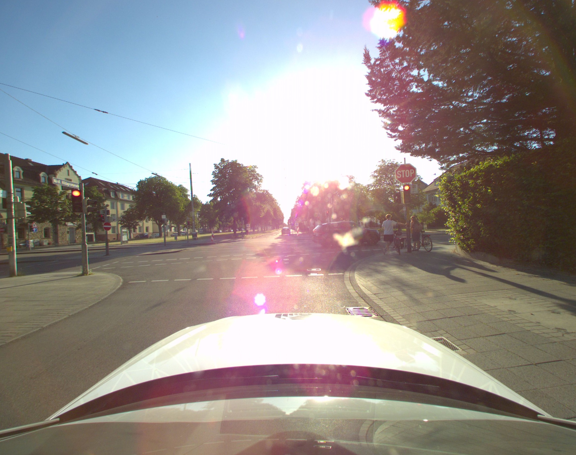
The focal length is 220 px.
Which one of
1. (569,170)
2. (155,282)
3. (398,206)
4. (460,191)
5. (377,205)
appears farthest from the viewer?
(377,205)

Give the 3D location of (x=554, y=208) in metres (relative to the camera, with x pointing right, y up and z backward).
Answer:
(5.72, 0.40, -4.77)

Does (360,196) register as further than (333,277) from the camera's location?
Yes

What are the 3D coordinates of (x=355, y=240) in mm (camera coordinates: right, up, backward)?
(4383, -811, -14599)

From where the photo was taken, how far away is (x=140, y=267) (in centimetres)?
1005

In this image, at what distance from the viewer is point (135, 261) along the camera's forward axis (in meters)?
12.2

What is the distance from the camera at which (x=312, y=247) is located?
1485 cm

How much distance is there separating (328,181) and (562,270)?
3268cm

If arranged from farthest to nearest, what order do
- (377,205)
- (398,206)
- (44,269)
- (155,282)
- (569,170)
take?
1. (377,205)
2. (398,206)
3. (44,269)
4. (155,282)
5. (569,170)

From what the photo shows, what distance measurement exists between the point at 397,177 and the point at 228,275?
8487 mm

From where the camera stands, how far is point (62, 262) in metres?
13.3

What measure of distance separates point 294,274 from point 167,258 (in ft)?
29.1

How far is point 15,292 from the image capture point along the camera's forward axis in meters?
5.72

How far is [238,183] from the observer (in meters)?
37.9

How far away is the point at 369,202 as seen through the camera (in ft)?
106

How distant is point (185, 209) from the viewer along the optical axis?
66.5 m

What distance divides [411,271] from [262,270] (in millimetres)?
4768

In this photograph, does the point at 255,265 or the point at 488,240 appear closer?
the point at 488,240

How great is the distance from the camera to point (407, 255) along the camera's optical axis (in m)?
9.22

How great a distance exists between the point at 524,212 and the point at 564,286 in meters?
1.98

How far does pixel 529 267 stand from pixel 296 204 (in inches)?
1994

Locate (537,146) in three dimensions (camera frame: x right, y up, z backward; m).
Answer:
(5.68, 1.81, -5.06)

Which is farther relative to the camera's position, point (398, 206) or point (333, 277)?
point (398, 206)
